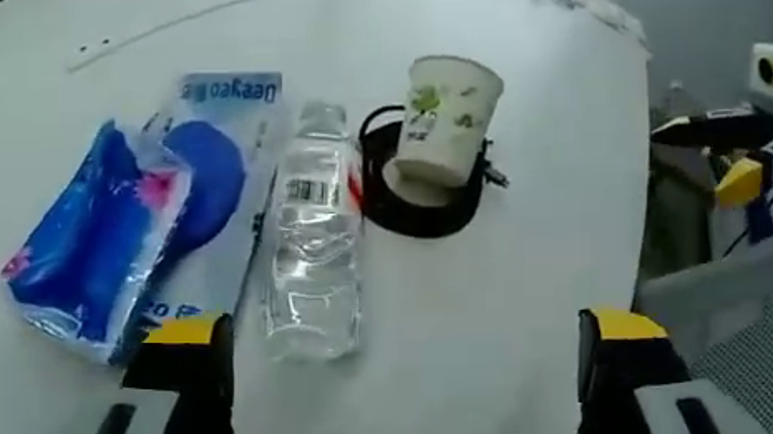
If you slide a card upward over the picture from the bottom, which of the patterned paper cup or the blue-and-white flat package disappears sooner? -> the blue-and-white flat package
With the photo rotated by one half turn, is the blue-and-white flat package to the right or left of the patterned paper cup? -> right
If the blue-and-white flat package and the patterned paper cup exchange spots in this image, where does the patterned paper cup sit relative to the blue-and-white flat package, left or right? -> left
